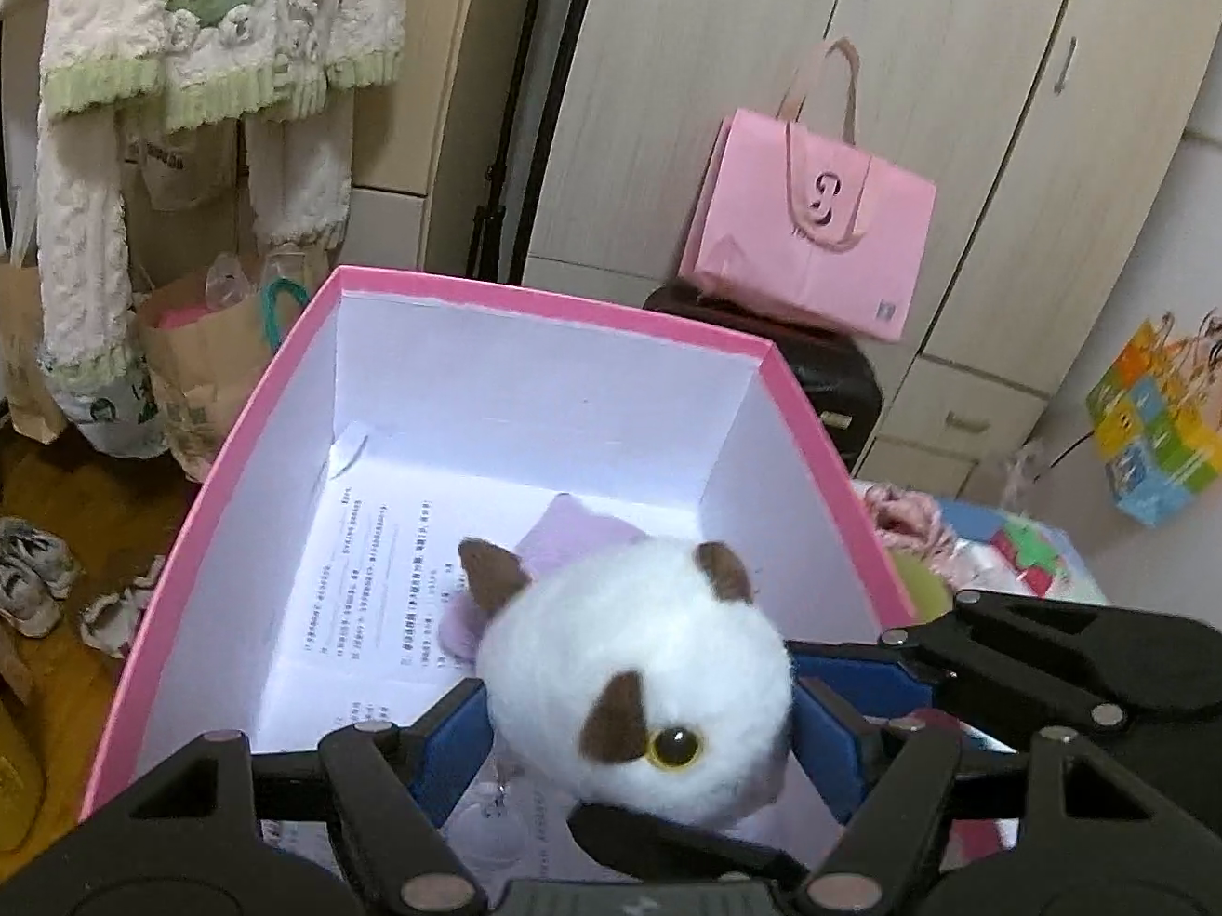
If this photo were rotated a quarter turn anticlockwise, which part would the pink bag @ <806, 230> end up in, bottom or top?
top
Is more or less of the pink bag @ <806, 230> found on the photo's right half than on its left half?
more
Which image direction, left or right, takes a centred tool toward the black suitcase @ <832, 373>?
right
